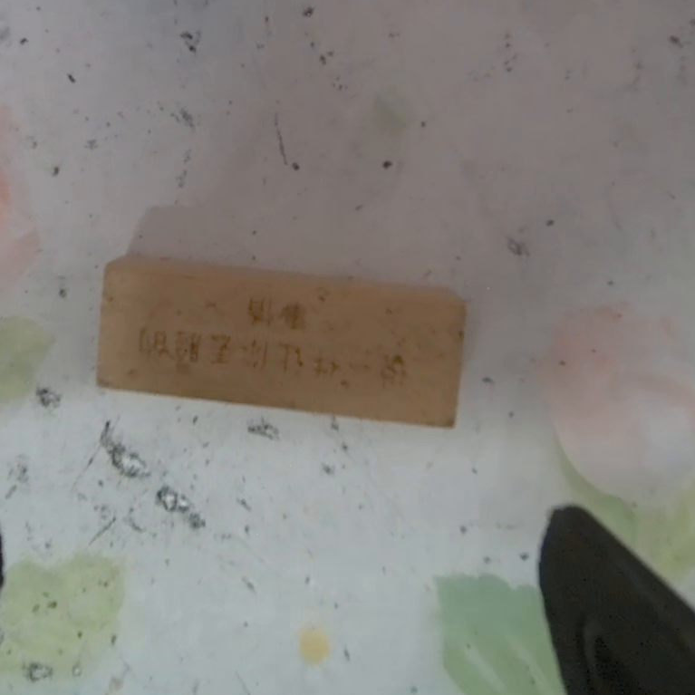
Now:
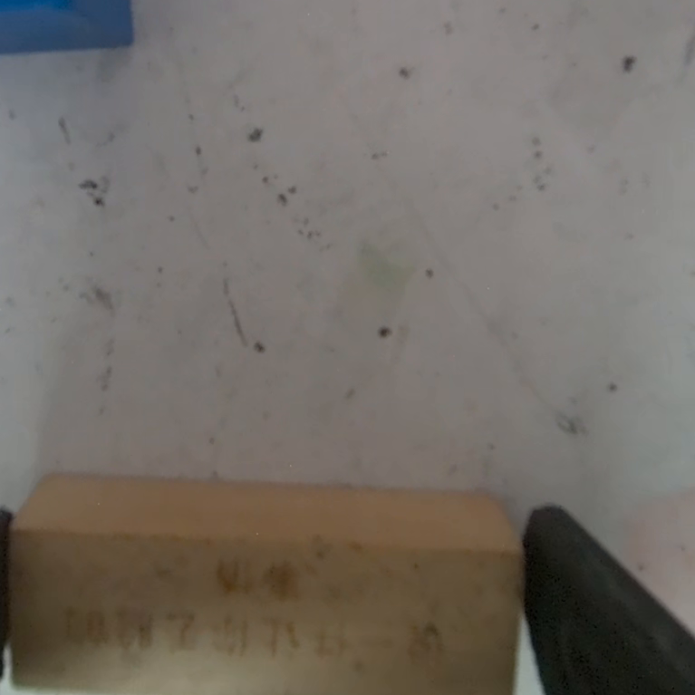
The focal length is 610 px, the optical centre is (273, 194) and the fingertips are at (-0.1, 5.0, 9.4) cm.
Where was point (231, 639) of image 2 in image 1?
[255, 357]
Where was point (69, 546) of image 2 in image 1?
[146, 282]
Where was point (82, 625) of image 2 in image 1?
[151, 341]
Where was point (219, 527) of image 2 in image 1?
[253, 278]
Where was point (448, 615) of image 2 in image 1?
[411, 349]
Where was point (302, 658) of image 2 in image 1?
[305, 374]
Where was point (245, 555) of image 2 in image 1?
[270, 296]
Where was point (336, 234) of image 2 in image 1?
[359, 88]
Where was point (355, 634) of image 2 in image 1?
[344, 359]
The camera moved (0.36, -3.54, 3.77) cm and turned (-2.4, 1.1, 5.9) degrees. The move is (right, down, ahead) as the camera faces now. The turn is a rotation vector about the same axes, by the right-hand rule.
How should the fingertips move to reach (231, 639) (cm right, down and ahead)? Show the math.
Same point in image 1: (255, 357)
Lens distortion: small
Without the rotation = (255, 357) rotated by (2.4, -1.1, -5.9) degrees = (259, 332)
Parallax in y = 332 - 639 = -307 px
Pixels from centre = 332 - 194 = 138 px
Depth = (focal length · move down - pixels from centre · move ahead) / parallax = (610 · (-3.54) - 138 · 3.77) / (-307) = (-2159.4 - 520.26) / (-307) = -2679.66 / (-307) = 8.7 cm
Right of the camera ≈ -0.6 cm
Down from the camera ≈ 5.9 cm
Offset = (right, down, depth) - fingertips = (-0.6, 5.9, 8.7) - (-0.1, 5.0, 9.4) = (-0.5, 0.9, -0.7) cm
Between the fingers? yes
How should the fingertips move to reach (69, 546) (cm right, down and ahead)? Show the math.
Same point in image 1: (146, 282)
Lens distortion: small
Without the rotation = (146, 282) rotated by (2.4, -1.1, -5.9) degrees = (143, 270)
Parallax in y = 270 - 546 = -276 px
Pixels from centre = 270 - 194 = 76 px
Depth = (focal length · move down - pixels from centre · move ahead) / parallax = (610 · (-3.54) - 76 · 3.77) / (-276) = (-2159.4 - 286.52) / (-276) = -2445.92 / (-276) = 8.9 cm
Right of the camera ≈ -3.0 cm
Down from the camera ≈ 4.8 cm
Offset = (right, down, depth) - fingertips = (-3.0, 4.8, 8.9) - (-0.1, 5.0, 9.4) = (-2.9, -0.2, -0.5) cm
Between the fingers? maybe
